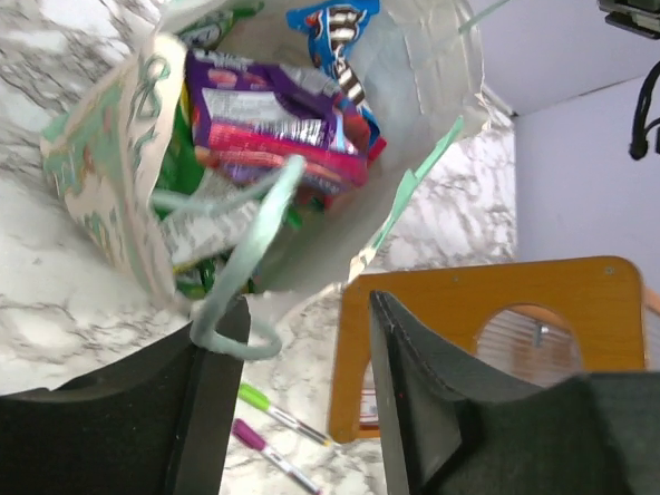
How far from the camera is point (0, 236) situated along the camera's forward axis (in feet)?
1.01

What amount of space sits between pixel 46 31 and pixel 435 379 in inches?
16.11

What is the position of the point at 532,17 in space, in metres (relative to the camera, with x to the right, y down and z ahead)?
(0.336, -0.382, 0.717)

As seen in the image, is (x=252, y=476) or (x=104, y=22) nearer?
(x=104, y=22)

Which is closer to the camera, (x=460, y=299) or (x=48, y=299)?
(x=48, y=299)

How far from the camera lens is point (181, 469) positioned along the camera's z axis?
80 millimetres

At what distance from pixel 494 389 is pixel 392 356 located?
0.111 feet

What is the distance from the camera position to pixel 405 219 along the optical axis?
2.128ft

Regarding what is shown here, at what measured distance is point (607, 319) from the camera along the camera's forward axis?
330mm

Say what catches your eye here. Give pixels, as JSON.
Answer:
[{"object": "purple packet", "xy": [267, 105]}, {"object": "bag", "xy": [103, 185]}]

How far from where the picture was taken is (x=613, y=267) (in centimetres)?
33.3

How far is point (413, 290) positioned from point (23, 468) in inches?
17.29

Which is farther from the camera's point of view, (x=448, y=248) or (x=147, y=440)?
(x=448, y=248)

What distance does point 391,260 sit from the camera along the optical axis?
616mm

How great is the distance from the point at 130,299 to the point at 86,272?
0.04m

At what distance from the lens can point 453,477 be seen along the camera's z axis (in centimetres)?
6.2

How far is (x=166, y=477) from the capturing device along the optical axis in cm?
7.4

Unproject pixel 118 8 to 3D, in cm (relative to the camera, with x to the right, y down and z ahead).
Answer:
(-18.8, -21.3, 38.3)
